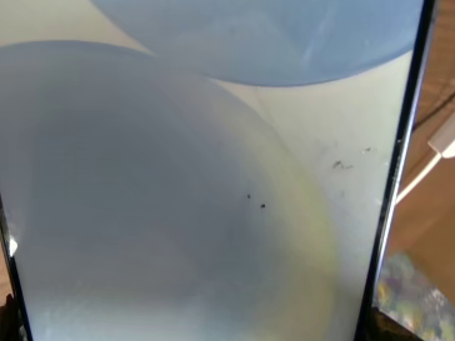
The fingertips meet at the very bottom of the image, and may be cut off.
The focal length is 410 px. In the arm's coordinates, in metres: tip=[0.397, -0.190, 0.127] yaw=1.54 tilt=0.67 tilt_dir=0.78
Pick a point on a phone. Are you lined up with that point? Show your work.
Phone: at (193, 85)
Where the gripper would land if it went straight down: (194, 327)
Gap right in the picture ≈ 0.010 m
Gap up in the picture ≈ 0.053 m
Picture right, in the arm's axes = (cos(yaw), sin(yaw)) = (cos(1.54), sin(1.54)) = (0.031, 1.000)
Picture up, in the arm's axes = (-sin(yaw), cos(yaw)) = (-1.000, 0.031)
Move = gap right · picture right + gap up · picture up = 0.010 · (0.031, 1.000) + 0.053 · (-1.000, 0.031) = (-0.053, 0.012) m
Goal = tip + move = (0.397, -0.190) + (-0.053, 0.012) = (0.344, -0.178) m
Distance to move = √((-0.053)² + 0.012²) = 0.054 m
Lined up (within 0.02 m)? 0.054 ≥ 0.02, so no
